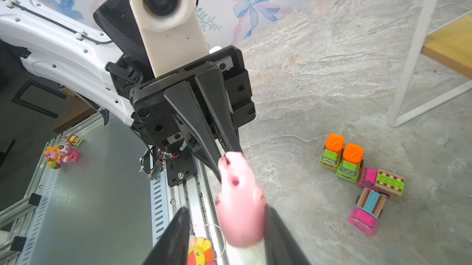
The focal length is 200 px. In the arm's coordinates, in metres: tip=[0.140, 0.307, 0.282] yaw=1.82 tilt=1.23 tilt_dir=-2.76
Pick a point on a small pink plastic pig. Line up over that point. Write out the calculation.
Small pink plastic pig: pixel (241, 199)
Where the gripper would land: (223, 218)
Gap right in the picture ≈ 0.012 m
Gap up in the picture ≈ 0.005 m
Picture right, in the arm's axes = (cos(yaw), sin(yaw)) = (cos(1.82), sin(1.82)) = (-0.247, 0.969)
Picture up, in the arm's axes = (-sin(yaw), cos(yaw)) = (-0.969, -0.247)
Move = gap right × picture right + gap up × picture up = 0.012 × (-0.247, 0.969) + 0.005 × (-0.969, -0.247) = (-0.008, 0.010) m
Target = tip + move = (0.140, 0.307) + (-0.008, 0.010) = (0.132, 0.317) m
Length of the move = √((-0.008)² + 0.010²) = 0.013 m
Already lined up (within 0.02 m)? 0.013 < 0.02, so yes
